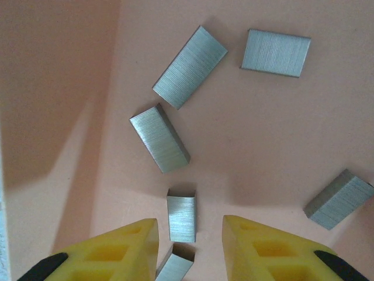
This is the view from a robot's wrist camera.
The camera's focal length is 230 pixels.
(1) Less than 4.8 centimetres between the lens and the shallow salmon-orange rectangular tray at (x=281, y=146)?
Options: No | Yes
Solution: No
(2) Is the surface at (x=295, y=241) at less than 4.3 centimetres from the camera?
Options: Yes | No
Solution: No
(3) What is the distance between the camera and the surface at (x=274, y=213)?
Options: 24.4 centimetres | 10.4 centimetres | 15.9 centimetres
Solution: 10.4 centimetres
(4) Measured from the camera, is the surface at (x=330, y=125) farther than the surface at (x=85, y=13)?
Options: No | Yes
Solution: Yes
